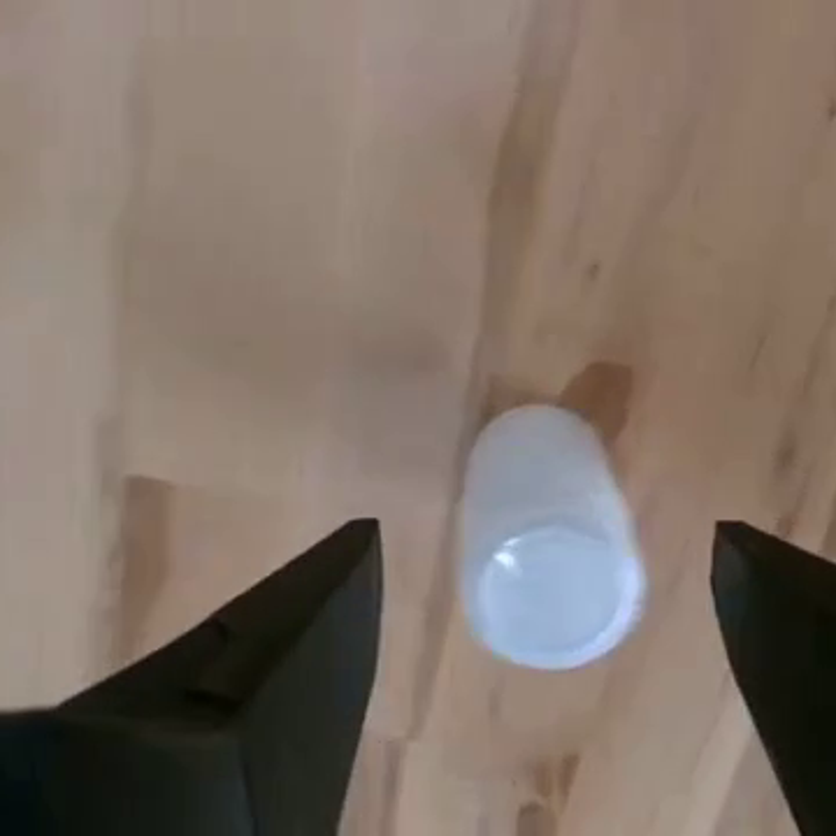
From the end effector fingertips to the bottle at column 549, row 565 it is 18 millimetres.
